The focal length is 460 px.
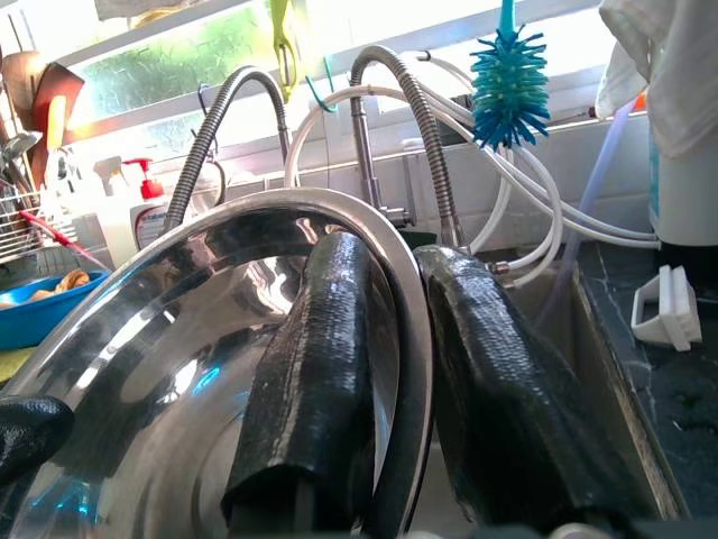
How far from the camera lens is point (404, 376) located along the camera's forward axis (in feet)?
0.252

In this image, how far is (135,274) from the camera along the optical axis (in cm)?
17.4

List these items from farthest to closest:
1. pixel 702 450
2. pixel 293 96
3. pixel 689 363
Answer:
pixel 293 96 > pixel 689 363 > pixel 702 450

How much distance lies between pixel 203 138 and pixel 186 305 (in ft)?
0.799

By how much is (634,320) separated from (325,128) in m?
0.385

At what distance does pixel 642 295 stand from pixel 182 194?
0.354 metres

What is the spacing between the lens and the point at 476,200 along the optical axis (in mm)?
487

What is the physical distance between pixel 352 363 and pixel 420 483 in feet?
0.074

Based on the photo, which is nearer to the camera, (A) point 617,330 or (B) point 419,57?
(A) point 617,330

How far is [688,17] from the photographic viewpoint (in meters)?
0.278

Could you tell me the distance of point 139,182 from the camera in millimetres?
616

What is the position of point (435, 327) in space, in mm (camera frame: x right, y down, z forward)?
(14, 11, 80)

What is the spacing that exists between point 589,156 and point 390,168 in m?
0.198

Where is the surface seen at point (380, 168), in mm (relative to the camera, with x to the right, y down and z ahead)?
(26, -106, 495)

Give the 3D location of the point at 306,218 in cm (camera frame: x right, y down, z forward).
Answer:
(-1.7, -1.5, 14.8)

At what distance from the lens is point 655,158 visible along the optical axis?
0.333 meters

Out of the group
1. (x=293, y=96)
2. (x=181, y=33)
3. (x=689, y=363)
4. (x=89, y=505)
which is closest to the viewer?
(x=89, y=505)

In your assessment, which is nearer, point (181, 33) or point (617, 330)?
point (617, 330)

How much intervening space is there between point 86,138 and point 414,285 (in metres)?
0.758

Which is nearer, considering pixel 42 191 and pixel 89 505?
pixel 89 505

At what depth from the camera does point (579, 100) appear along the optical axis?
0.487 meters

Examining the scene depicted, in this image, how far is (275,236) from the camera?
158mm

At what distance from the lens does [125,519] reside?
144 mm
